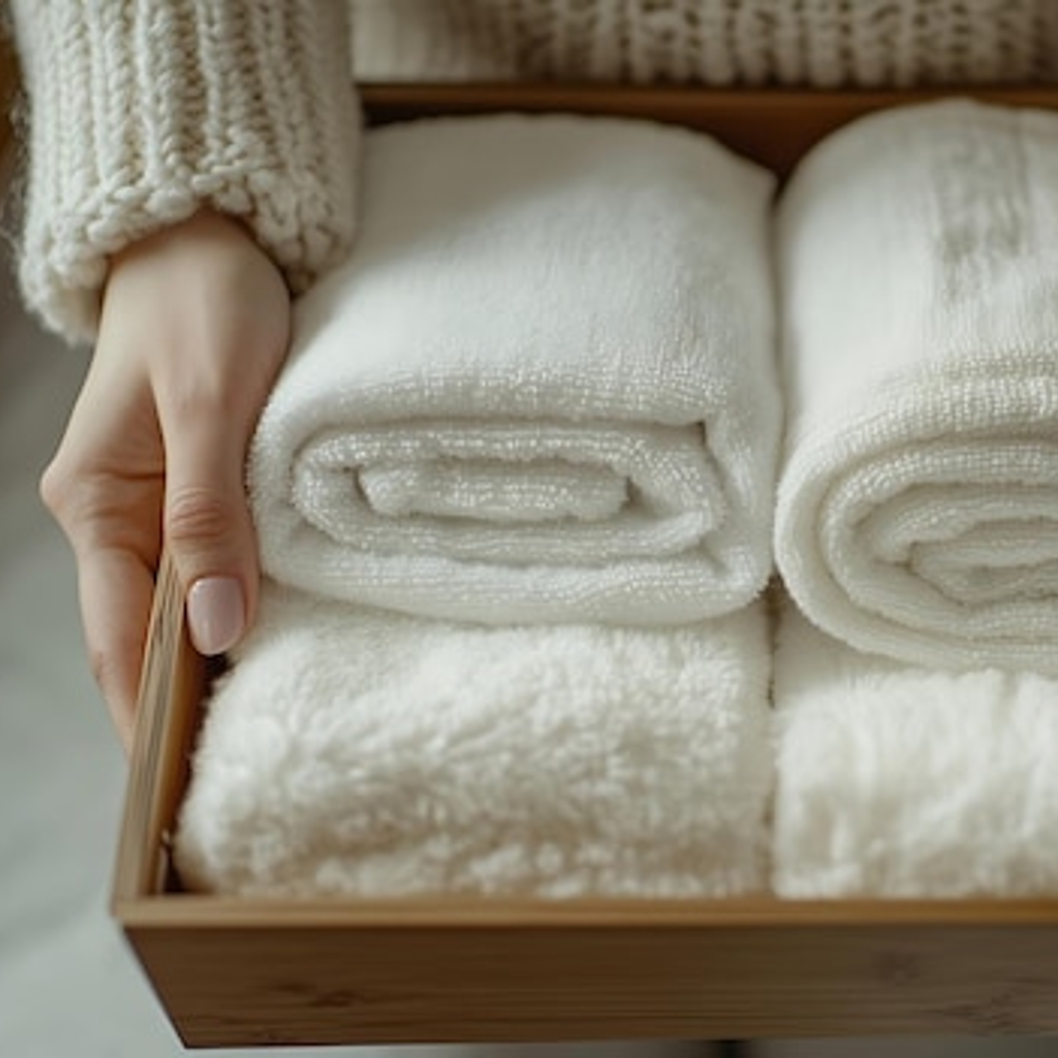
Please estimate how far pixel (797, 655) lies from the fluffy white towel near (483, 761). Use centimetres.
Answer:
I get 9.8 centimetres.
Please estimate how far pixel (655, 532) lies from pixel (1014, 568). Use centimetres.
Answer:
I get 9.6 centimetres.
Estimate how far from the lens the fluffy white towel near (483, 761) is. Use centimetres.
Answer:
Roughly 72.2 centimetres.
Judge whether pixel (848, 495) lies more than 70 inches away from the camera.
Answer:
No.
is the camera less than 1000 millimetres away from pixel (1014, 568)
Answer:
Yes.
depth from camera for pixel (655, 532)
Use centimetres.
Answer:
The camera is 75.9 centimetres from pixel (655, 532).
